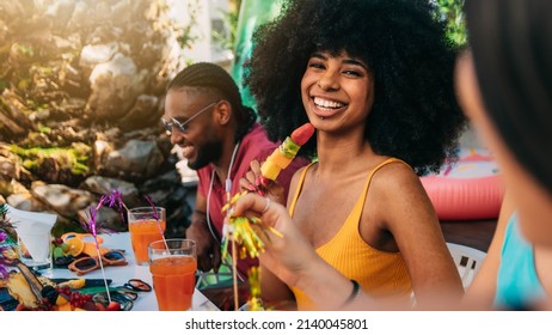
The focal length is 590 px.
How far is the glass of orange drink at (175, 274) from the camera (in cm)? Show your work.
Edge pixels: (171, 238), (175, 310)
Physical span ≈ 13.7 cm
Apparent span = √((175 - 171)² + (310 - 238)²) = 72 px
Depth = focal length · physical span / apparent span = 590 · 13.7 / 72 = 112.3 cm
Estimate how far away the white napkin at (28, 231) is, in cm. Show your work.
Edge pixels: (34, 211), (34, 265)
Physical span ≈ 12.1 cm
Apparent span = 265 - 211 = 54 px
Depth = focal length · physical span / apparent span = 590 · 12.1 / 54 = 132.2 cm
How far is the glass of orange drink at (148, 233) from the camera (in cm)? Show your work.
Edge pixels: (145, 206), (147, 264)
Physical span ≈ 13.7 cm
Apparent span = √((147 - 145)² + (264 - 206)²) = 58 px
Depth = focal length · physical span / apparent span = 590 · 13.7 / 58 = 139.4 cm
